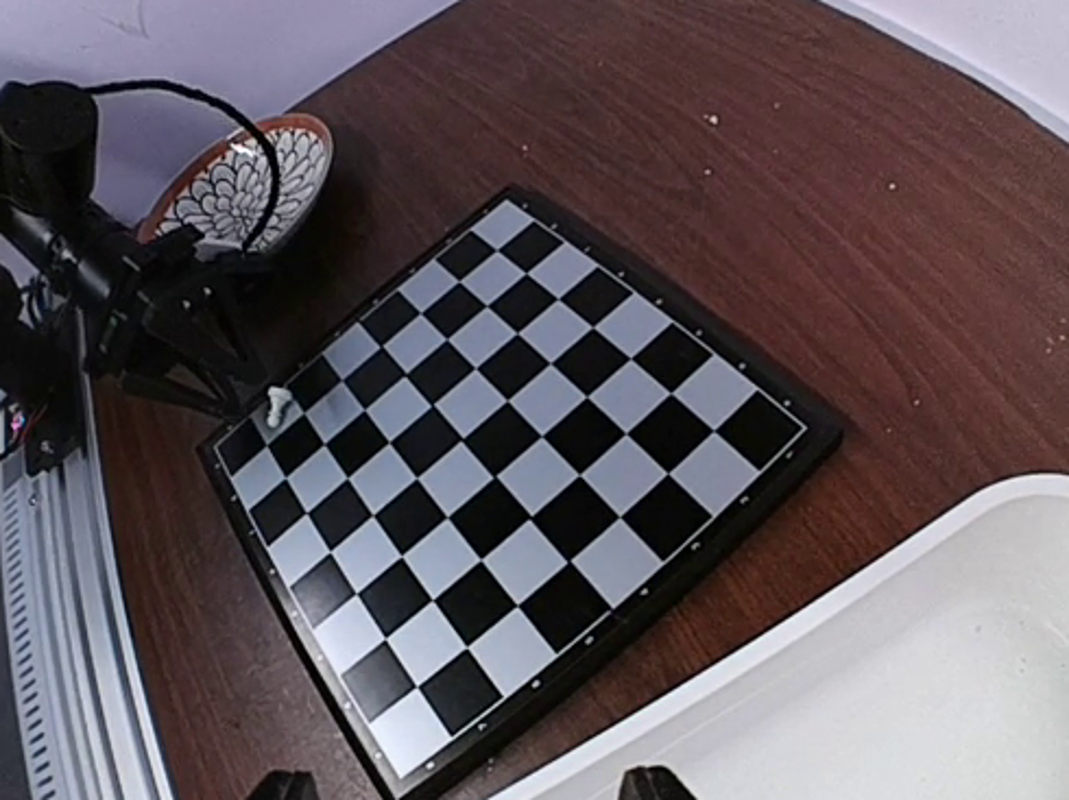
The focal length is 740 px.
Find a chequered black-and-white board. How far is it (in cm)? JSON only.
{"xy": [524, 450], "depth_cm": 38.4}
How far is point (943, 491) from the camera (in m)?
0.300
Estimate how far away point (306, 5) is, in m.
0.684
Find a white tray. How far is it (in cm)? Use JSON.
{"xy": [889, 750], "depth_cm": 25.6}
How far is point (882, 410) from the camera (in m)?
0.332
